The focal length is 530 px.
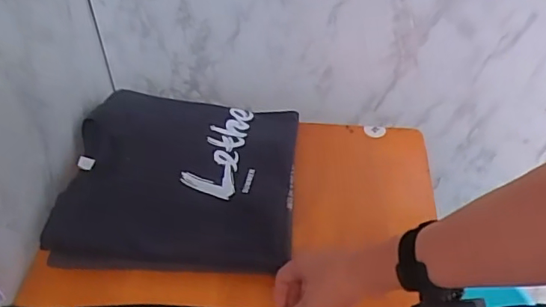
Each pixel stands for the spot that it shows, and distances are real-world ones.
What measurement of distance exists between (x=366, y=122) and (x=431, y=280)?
1.770 feet

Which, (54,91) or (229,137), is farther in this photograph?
(229,137)

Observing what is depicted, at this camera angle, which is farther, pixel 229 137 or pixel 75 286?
pixel 229 137

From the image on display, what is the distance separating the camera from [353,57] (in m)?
0.93

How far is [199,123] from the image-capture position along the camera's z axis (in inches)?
34.59

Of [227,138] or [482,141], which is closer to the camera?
[227,138]

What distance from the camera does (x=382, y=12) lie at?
85.8 centimetres

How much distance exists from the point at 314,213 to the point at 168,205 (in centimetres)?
22.2

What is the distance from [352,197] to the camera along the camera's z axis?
0.85 metres

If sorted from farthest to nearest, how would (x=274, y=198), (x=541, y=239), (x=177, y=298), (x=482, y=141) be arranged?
(x=482, y=141) → (x=274, y=198) → (x=177, y=298) → (x=541, y=239)

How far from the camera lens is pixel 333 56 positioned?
0.93m

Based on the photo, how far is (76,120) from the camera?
0.85m

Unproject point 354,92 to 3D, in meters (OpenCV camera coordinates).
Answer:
(0.151, -0.113, 0.982)

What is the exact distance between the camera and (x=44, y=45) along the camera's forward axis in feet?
2.42

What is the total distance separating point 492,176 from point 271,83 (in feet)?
1.75

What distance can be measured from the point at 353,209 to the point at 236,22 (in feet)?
1.19

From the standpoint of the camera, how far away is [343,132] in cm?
94.2

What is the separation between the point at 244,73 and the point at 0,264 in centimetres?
49.6

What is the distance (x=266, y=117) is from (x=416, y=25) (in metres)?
0.29

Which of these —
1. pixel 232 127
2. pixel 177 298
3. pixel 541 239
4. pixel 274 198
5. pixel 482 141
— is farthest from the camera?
pixel 482 141

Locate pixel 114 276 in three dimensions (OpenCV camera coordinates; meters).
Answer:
(-0.220, 0.171, 0.736)

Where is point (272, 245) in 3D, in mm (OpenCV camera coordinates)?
(-1, 133, 761)

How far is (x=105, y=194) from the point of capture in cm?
78.4
